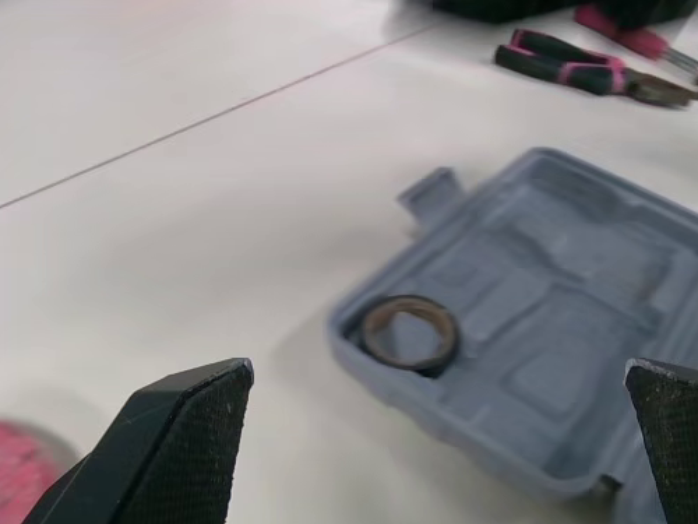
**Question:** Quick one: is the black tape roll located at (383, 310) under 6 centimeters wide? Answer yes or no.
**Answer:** yes

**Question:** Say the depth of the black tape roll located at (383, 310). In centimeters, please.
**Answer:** 24.1 centimeters

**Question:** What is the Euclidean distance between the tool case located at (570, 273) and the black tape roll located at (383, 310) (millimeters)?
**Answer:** 100 millimeters

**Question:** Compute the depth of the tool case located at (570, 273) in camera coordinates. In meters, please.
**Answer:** 0.273 meters

